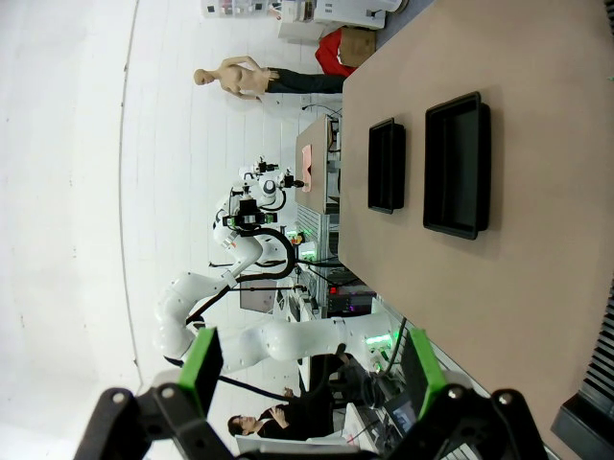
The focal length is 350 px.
the surface at (462, 215) / the surface at (321, 42) distance ... 322 centimetres.
deeper object, the surface at (144, 155) vs the surface at (462, 215) ... The surface at (144, 155).
the surface at (105, 115) z-depth ... 287 centimetres.
the surface at (105, 115) distance from the surface at (100, 102) ... 16 centimetres.
the surface at (235, 326) observed depth ... 343 centimetres.
depth of the surface at (558, 116) ... 27 centimetres.
viewer distance to the surface at (321, 42) ... 305 centimetres.
